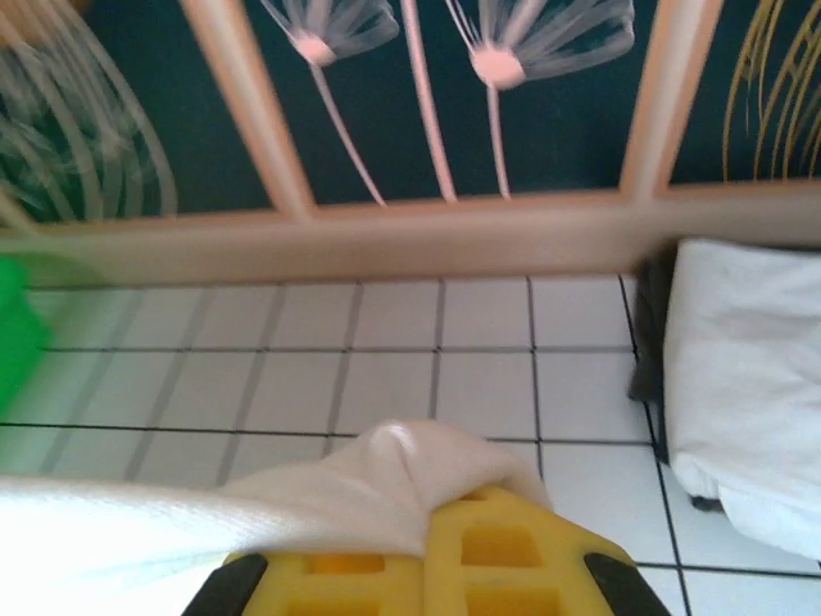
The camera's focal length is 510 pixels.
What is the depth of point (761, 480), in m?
0.338
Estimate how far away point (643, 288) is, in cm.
53.1
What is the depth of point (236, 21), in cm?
39.2
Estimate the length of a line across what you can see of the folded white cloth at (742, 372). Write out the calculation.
Real size ≈ 23.3 cm
Edges: (742, 247), (742, 533)
Size in pixels = 533 - 247 = 286 px
